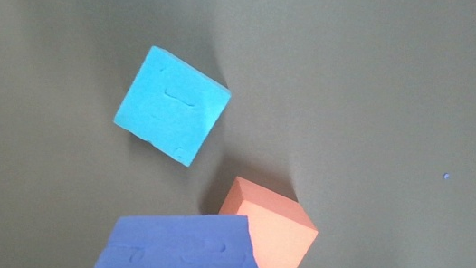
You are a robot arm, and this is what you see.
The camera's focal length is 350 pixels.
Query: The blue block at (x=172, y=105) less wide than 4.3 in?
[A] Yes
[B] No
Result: [A] Yes
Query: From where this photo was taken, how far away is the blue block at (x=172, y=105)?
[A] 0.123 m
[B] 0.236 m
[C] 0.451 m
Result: [B] 0.236 m
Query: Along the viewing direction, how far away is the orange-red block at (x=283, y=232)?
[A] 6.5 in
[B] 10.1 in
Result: [B] 10.1 in
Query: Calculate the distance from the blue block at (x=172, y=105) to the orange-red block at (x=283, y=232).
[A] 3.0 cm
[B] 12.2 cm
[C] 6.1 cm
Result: [B] 12.2 cm
